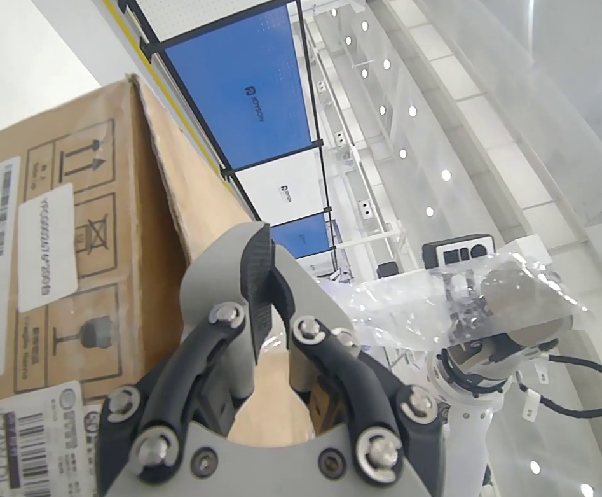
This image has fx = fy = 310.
Which one is deeper in the image, the spot at pixel (251,70) or the spot at pixel (6,165)?
=> spot at pixel (251,70)
Can you measure the spot at pixel (330,419) to the spot at pixel (307,104)? Report lengths in centimetres.
=> 296.0
Estimate how far the spot at pixel (251,70) lies from the spot at pixel (19,82) in the physical scene. Report lengths in centimetres.
=> 244.8
